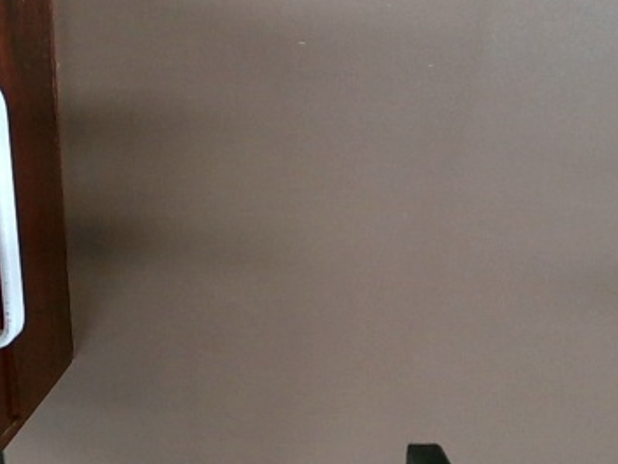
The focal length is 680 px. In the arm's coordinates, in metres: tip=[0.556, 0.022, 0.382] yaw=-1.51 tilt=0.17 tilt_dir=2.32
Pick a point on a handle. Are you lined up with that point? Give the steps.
Handle: at (6, 214)
Going straight down, the gripper lands at: (299, 141)
Offset right in the picture ≈ -0.168 m
Offset up in the picture ≈ -0.020 m
Picture right, in the arm's axes = (cos(yaw), sin(yaw)) = (cos(-1.51), sin(-1.51)) = (0.061, -0.998)
Picture up, in the arm's axes = (-sin(yaw), cos(yaw)) = (0.998, 0.061)
Move = offset right × picture right + offset up × picture up = -0.168 × (0.061, -0.998) + (-0.020) × (0.998, 0.061) = (-0.030, 0.166) m
New position = tip + move = (0.556, 0.022) + (-0.030, 0.166) = (0.526, 0.188) m
Distance to move = √((-0.030)² + 0.166²) = 0.169 m
Lined up (within 0.02 m)? 0.169 ≥ 0.02, so no
